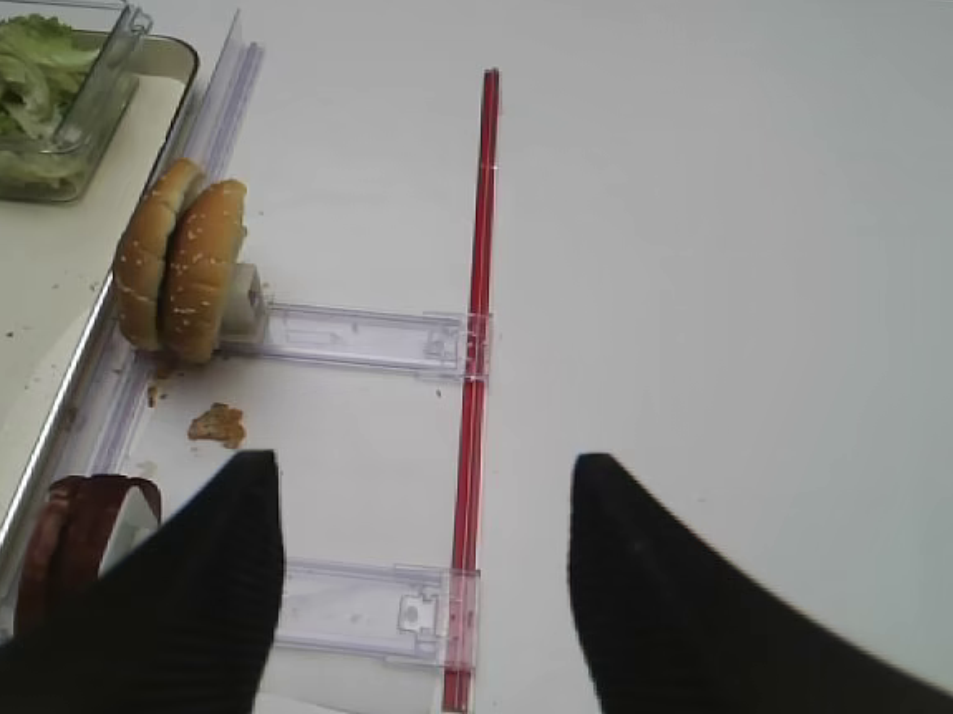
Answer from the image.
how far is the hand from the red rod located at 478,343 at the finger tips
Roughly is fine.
30 cm.

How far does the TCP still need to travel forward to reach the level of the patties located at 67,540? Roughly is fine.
13 cm.

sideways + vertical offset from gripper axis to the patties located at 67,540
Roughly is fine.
Left 13 cm, down 12 cm.

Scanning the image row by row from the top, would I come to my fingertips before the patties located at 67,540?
Yes.

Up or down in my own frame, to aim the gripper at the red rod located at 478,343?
Down.

